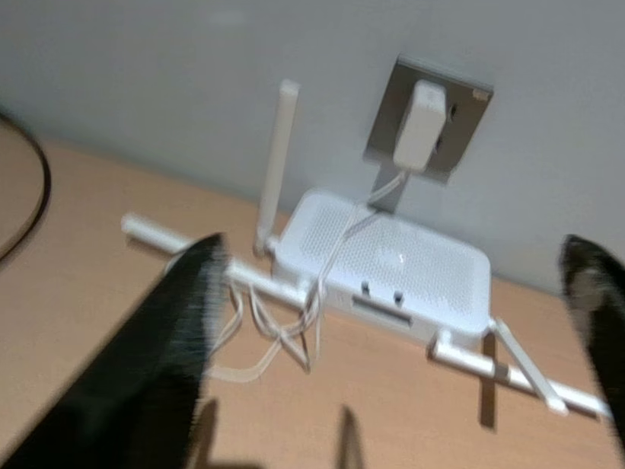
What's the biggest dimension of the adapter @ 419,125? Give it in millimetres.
I'd guess 80 mm.
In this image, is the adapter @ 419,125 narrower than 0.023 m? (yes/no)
No
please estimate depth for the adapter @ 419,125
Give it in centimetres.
About 43.3 cm from the camera.
